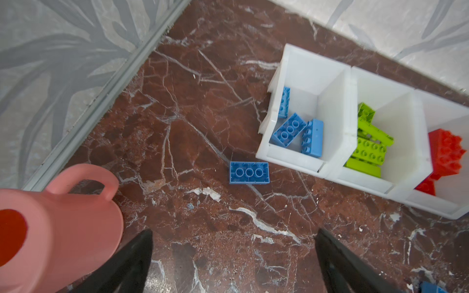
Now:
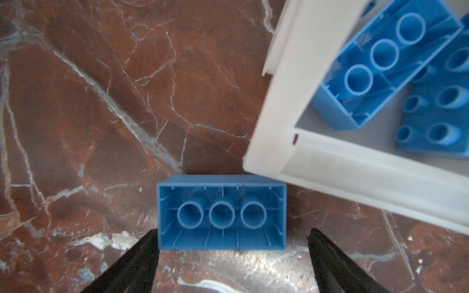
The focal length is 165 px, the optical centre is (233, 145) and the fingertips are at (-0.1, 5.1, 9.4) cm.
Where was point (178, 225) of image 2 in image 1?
[236, 175]
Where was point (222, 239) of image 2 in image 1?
[249, 180]
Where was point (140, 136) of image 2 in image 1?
[216, 151]
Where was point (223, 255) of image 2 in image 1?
[246, 196]
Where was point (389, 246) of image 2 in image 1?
[306, 193]
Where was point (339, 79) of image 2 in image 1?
[279, 135]
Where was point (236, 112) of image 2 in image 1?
[250, 144]
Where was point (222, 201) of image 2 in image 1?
[249, 168]
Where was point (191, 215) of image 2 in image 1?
[239, 174]
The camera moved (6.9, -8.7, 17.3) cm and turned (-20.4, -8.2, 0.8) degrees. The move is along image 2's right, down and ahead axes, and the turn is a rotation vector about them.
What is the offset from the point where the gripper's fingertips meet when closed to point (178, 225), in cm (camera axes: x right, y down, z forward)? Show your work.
Match in image 1: (236, 175)
Lens distortion: small
With the camera's turn undone = (236, 175) rotated by (20.4, 8.2, -0.8) degrees = (260, 115)
Disparity in y = 115 - 225 = -110 px
Pixels from centre = 115 - 145 = -30 px
Depth = (focal length * move down - pixels from centre * move ahead) / disparity = (165 * (-8.7) - (-30) * 17.3) / (-110) = (-1435.5 - (-519)) / (-110) = -916.5 / (-110) = 8.3 cm
Right of the camera: about -2.8 cm
Down from the camera: about 3.8 cm
Offset = (right, down, depth) - fingertips = (-2.8, 3.8, 8.3) - (-0.1, 5.1, 9.4) = (-2.7, -1.3, -1.1) cm
If I closed now, would that point be between the fingertips? maybe
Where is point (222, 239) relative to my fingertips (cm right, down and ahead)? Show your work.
Match in image 1: (249, 180)
Lens distortion: small
With the camera's turn undone = (249, 180) rotated by (20.4, 8.2, -0.8) degrees = (273, 120)
Disparity in y = 120 - 239 = -119 px
Pixels from centre = 120 - 145 = -25 px
Depth = (focal length * move down - pixels from centre * move ahead) / disparity = (165 * (-8.7) - (-25) * 17.3) / (-119) = (-1435.5 - (-432.5)) / (-119) = -1003 / (-119) = 8.4 cm
Right of the camera: about -0.6 cm
Down from the camera: about 4.5 cm
Offset = (right, down, depth) - fingertips = (-0.6, 4.5, 8.4) - (-0.1, 5.1, 9.4) = (-0.5, -0.6, -1.0) cm
If I closed now, would that point be between the fingertips? yes
